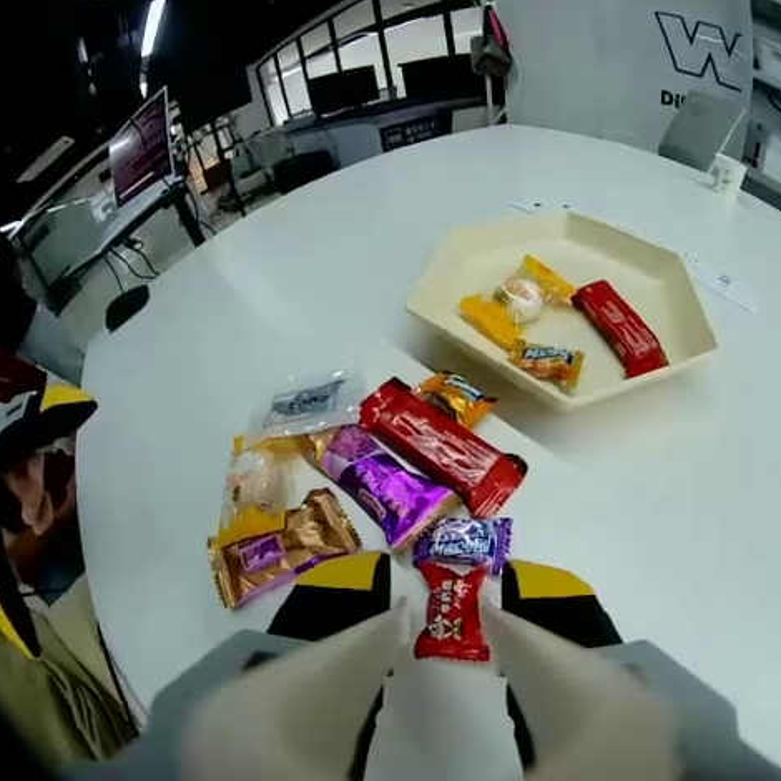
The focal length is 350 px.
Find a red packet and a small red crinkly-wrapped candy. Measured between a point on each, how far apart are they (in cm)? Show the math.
Red packet: at (444, 449), depth ≈ 16.6 cm
Small red crinkly-wrapped candy: at (451, 635), depth ≈ 11.9 cm
Gap in the image plane ≈ 7.2 cm
Depth gap = 16.6 − 11.9 = 4.7 cm
Distance = √(gap in the image plane² + depth gap²) = √(7.2² + 4.7²) = 8.6 cm
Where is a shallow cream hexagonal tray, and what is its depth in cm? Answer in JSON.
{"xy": [580, 248], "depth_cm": 27.5}
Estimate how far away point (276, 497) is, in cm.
16.2
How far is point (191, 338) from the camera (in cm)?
28.5
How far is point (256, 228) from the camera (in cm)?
44.6
